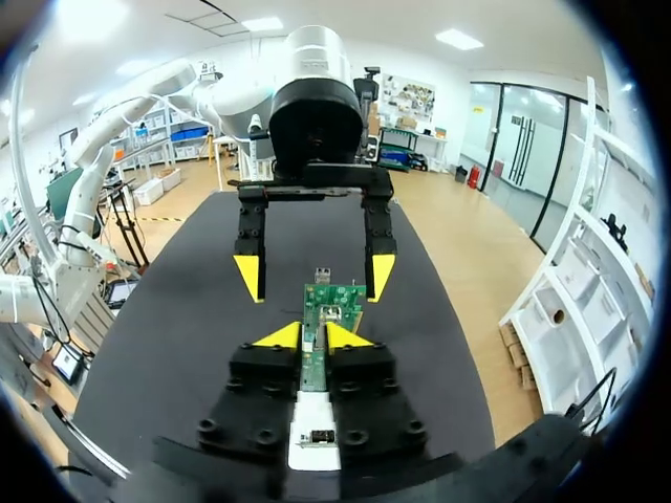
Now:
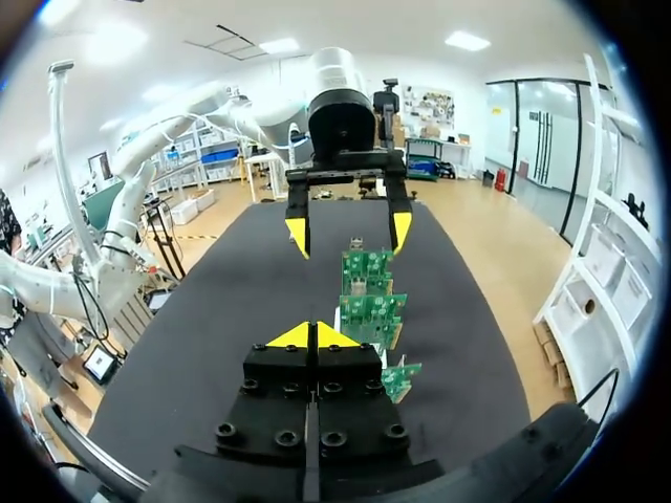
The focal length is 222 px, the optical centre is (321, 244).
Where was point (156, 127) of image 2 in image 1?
[116, 109]
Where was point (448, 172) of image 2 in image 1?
[420, 164]
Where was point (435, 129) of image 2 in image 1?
[412, 120]
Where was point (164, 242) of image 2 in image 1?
[126, 227]
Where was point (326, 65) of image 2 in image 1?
[305, 45]
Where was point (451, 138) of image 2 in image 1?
[427, 131]
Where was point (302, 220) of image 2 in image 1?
[254, 258]
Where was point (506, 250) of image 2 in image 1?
[475, 248]
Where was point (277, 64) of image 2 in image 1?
[257, 42]
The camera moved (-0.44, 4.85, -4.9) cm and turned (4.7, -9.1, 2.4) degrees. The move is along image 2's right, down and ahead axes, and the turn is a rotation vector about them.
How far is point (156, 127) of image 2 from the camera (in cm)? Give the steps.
Same point in image 1: (116, 109)
Lens distortion: too large to triangulate
Depth ≈ 48.7 cm
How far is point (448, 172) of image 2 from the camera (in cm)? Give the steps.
Same point in image 1: (420, 164)
Lens distortion: too large to triangulate
Depth ≈ 358.9 cm
